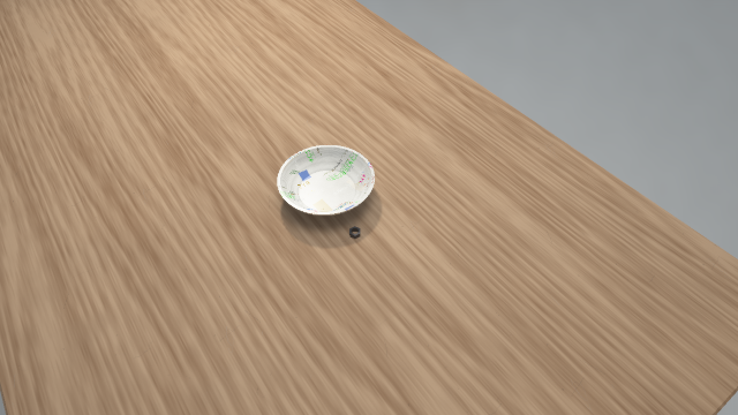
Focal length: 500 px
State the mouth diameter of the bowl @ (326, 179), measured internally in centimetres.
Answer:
~8.5cm.
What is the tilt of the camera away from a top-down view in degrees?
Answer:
~41°.
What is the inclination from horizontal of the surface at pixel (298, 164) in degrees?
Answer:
~50°.
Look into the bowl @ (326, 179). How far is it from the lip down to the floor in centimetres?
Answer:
~1.7cm.
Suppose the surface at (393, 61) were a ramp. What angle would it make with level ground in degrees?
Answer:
~0°.
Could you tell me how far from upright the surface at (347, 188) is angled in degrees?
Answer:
~90°.
